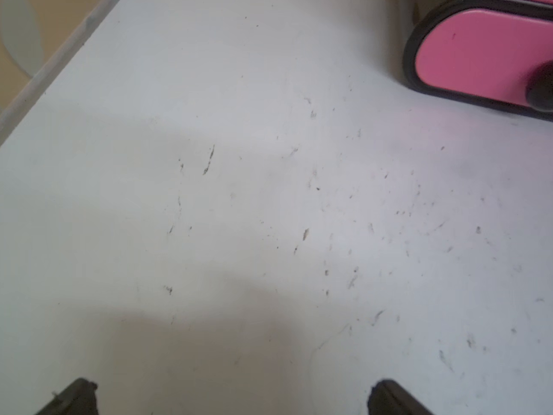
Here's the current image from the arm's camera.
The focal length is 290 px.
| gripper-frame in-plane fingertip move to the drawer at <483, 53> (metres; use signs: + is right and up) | 0.173, 0.101 |
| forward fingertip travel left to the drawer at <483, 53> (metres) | 0.168 |
